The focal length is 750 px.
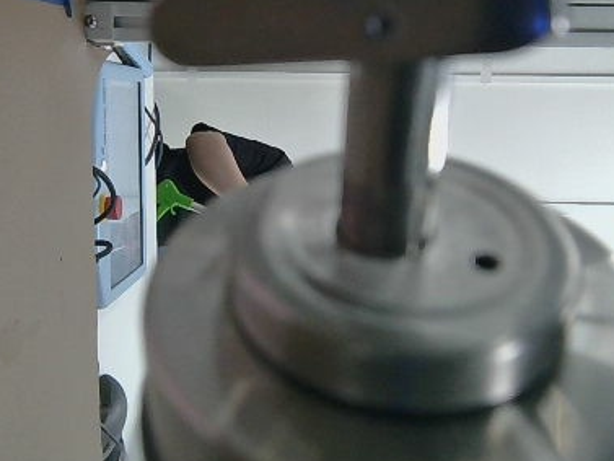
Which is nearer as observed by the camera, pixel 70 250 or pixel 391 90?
pixel 391 90

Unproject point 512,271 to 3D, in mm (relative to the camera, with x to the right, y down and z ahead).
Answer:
(34, 7, 128)

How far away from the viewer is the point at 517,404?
0.12 m

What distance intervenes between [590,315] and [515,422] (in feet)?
0.09

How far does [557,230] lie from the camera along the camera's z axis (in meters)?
0.14

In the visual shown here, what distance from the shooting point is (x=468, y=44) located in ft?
0.38

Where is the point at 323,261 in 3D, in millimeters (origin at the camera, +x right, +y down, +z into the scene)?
(3, 5, 130)

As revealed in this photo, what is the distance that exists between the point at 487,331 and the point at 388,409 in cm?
1.9

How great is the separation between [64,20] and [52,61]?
0.124ft

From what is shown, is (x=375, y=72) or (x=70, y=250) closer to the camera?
(x=375, y=72)

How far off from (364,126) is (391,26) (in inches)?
0.66

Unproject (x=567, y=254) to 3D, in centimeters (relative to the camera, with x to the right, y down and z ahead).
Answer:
(4.4, 0.4, 13.1)

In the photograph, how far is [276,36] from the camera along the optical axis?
0.12m

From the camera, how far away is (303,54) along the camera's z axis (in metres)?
0.12

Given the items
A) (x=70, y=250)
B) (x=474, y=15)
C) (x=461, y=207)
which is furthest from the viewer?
(x=70, y=250)

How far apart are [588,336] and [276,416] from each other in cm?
5.4

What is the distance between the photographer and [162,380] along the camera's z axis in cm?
12.5

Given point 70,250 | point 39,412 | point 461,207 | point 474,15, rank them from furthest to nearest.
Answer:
1. point 70,250
2. point 39,412
3. point 461,207
4. point 474,15

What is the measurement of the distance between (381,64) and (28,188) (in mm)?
404

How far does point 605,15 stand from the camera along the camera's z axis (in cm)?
54.8

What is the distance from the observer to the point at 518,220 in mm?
139

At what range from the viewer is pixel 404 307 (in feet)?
0.40

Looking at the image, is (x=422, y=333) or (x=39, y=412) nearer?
(x=422, y=333)
